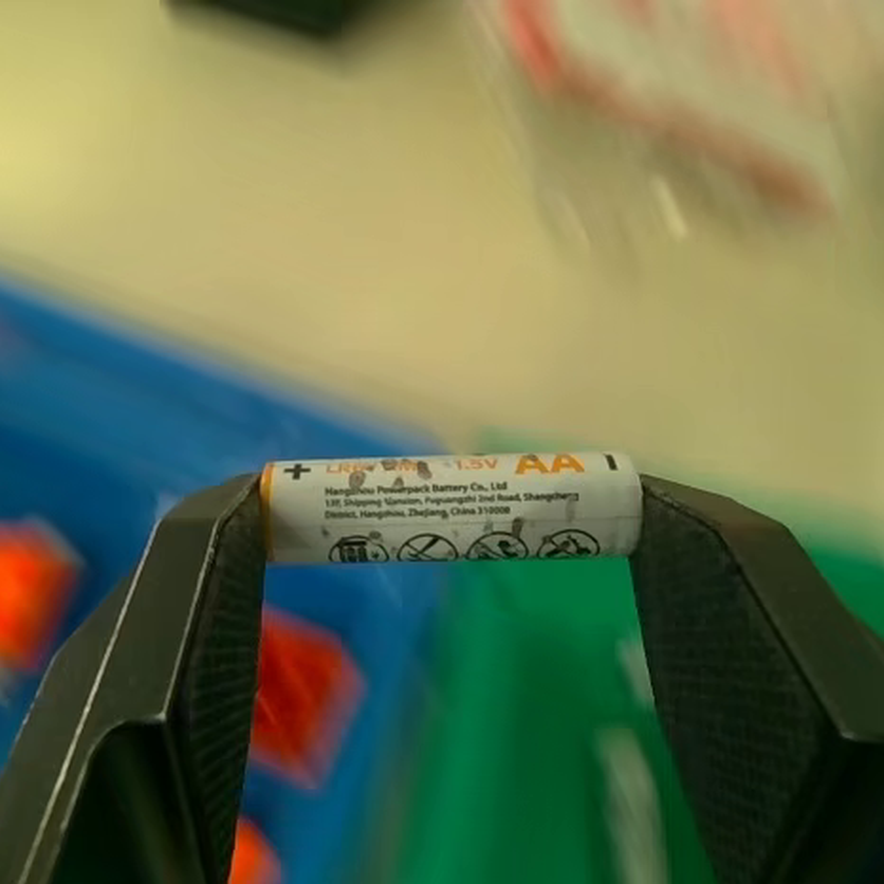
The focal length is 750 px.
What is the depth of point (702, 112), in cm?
28.7
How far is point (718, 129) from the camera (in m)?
0.289
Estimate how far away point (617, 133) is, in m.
0.294
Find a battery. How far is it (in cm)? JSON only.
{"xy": [450, 507], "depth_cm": 9.4}
